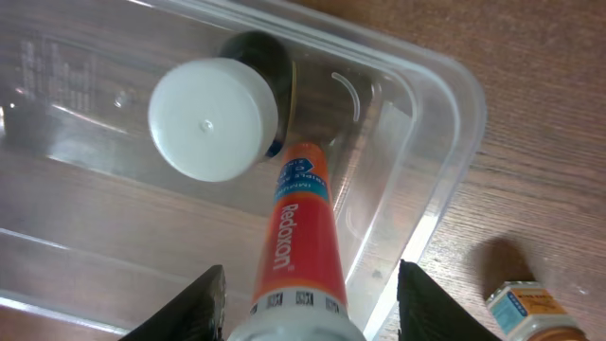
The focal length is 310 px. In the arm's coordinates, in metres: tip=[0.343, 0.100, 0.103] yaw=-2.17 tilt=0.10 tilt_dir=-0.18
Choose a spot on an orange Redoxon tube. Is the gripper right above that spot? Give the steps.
Orange Redoxon tube: pixel (301, 227)
Where the gripper would land: (308, 167)
Offset right in the image ≈ 0.000 m
Offset up in the image ≈ 0.014 m (measured parallel to the ground, though from here the point appears below the landing spot)
Image right, in the arm's axes = (cos(yaw), sin(yaw)) = (cos(-2.17), sin(-2.17)) = (-0.564, -0.826)
Image up, in the arm's axes = (-sin(yaw), cos(yaw)) = (0.826, -0.564)
Move = offset right · image right + offset up · image up = 0.000 · (-0.564, -0.826) + 0.014 · (0.826, -0.564) = (0.012, -0.008) m
New position = tip + move = (0.343, 0.100) + (0.012, -0.008) = (0.355, 0.092) m
Length of the move = √(0.012² + (-0.008)²) = 0.014 m
Lined up (within 0.02 m)? 0.014 < 0.02, so yes
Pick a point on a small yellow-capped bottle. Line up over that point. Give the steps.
Small yellow-capped bottle: pixel (530, 308)
Where the gripper would land: (308, 167)
Offset right in the image ≈ 0.145 m
Offset up in the image ≈ -0.085 m
Image right, in the arm's axes = (cos(yaw), sin(yaw)) = (cos(-2.17), sin(-2.17)) = (-0.564, -0.826)
Image up, in the arm's axes = (-sin(yaw), cos(yaw)) = (0.826, -0.564)
Move = offset right · image right + offset up · image up = 0.145 · (-0.564, -0.826) + (-0.085) · (0.826, -0.564) = (-0.152, -0.072) m
New position = tip + move = (0.343, 0.100) + (-0.152, -0.072) = (0.191, 0.028) m
Length of the move = √((-0.152)² + (-0.072)²) = 0.168 m
Lined up before the move (within 0.02 m)? 0.168 ≥ 0.02, so no
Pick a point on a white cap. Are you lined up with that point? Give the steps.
White cap: pixel (213, 118)
Where the gripper would land: (308, 167)
Offset right in the image ≈ -0.020 m
Offset up in the image ≈ 0.052 m
Image right, in the arm's axes = (cos(yaw), sin(yaw)) = (cos(-2.17), sin(-2.17)) = (-0.564, -0.826)
Image up, in the arm's axes = (-sin(yaw), cos(yaw)) = (0.826, -0.564)
Move = offset right · image right + offset up · image up = -0.020 · (-0.564, -0.826) + 0.052 · (0.826, -0.564) = (0.054, -0.013) m
New position = tip + move = (0.343, 0.100) + (0.054, -0.013) = (0.397, 0.087) m
Length of the move = √(0.054² + (-0.013)²) = 0.056 m
Lined up (within 0.02 m)? 0.056 ≥ 0.02, so no
